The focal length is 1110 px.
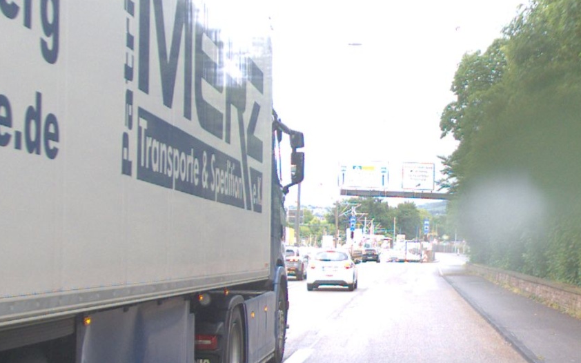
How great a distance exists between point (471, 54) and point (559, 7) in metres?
39.6

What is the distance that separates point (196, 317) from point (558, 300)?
63.9ft

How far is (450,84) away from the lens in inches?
2485

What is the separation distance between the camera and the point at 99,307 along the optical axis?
5.91 metres

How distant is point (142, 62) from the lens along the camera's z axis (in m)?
6.86

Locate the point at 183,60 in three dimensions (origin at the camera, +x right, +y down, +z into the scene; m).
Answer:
(-0.74, -0.81, 8.13)

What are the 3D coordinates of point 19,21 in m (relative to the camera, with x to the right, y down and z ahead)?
(-1.10, -0.62, 4.81)

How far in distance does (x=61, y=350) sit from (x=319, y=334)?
14.2 meters

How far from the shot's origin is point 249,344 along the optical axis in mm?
11445

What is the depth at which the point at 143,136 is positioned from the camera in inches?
270

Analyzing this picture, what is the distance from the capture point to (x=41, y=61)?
16.6ft

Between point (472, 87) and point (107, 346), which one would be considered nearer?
point (107, 346)

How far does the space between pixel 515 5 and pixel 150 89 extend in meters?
16.5

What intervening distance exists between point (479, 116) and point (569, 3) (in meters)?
39.8

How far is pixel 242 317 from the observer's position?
11.0 m

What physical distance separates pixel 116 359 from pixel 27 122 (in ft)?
6.83

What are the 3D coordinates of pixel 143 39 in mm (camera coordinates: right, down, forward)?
(-867, -805, 6923)

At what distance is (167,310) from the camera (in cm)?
784

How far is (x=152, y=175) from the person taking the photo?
7.14 m

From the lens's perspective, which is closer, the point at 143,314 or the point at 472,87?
the point at 143,314

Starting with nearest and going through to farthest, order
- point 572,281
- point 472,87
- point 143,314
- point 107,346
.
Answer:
point 107,346, point 143,314, point 572,281, point 472,87

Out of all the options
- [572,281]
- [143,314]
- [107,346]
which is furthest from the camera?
[572,281]
